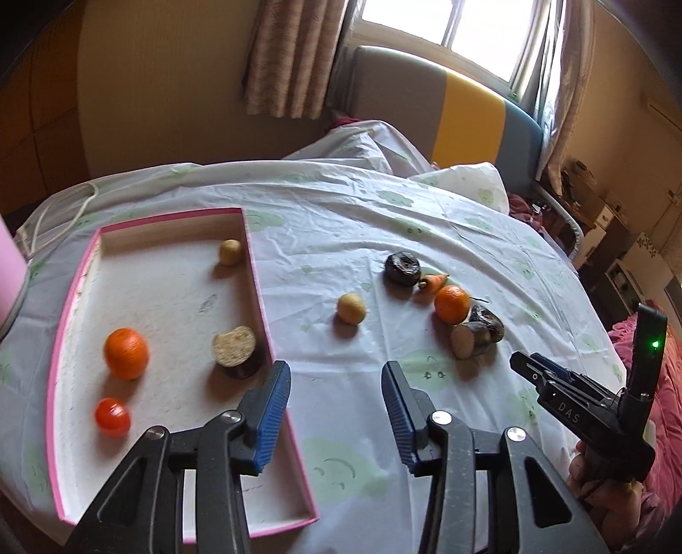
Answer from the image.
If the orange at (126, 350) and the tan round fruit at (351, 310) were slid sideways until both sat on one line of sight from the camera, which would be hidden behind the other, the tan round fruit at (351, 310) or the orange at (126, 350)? the tan round fruit
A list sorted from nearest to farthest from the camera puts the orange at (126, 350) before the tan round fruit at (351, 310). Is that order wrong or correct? correct
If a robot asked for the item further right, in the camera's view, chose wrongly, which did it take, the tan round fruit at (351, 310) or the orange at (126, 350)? the orange
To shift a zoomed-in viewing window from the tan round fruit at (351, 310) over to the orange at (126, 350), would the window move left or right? left
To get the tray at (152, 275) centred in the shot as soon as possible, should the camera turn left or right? left
